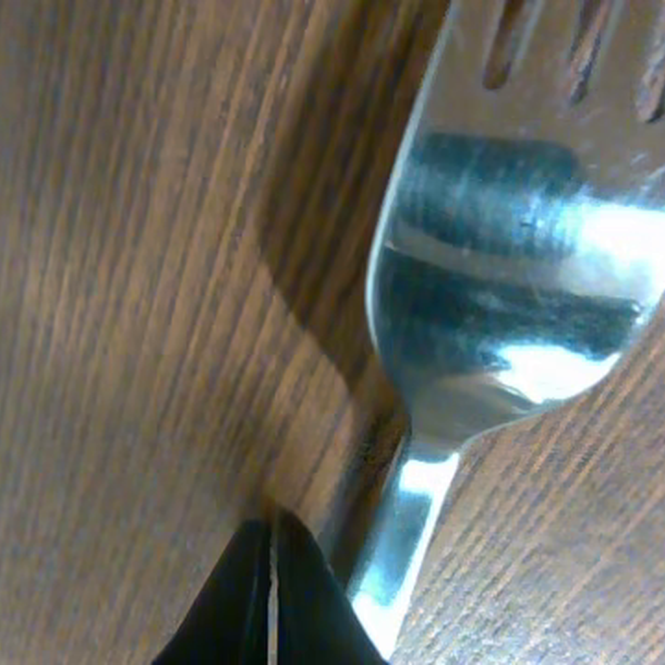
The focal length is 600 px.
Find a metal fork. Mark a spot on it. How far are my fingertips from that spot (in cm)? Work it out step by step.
Where the fingertips would meet: pixel (268, 550), depth ≈ 9.5 cm
Metal fork: pixel (544, 196), depth ≈ 6.6 cm
Ahead = object depth − fingertip depth = 6.6 − 9.5 = -2.9 cm
Right of the fingertips ≈ 3.1 cm
Down from the fingertips ≈ -5.0 cm
Total distance = √(ahead² + right² + down²) = √((-2.9)² + 3.1² + (-5.0)²) = 6.6 cm
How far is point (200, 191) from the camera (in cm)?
7.8
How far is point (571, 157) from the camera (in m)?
0.065
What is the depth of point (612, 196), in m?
0.065
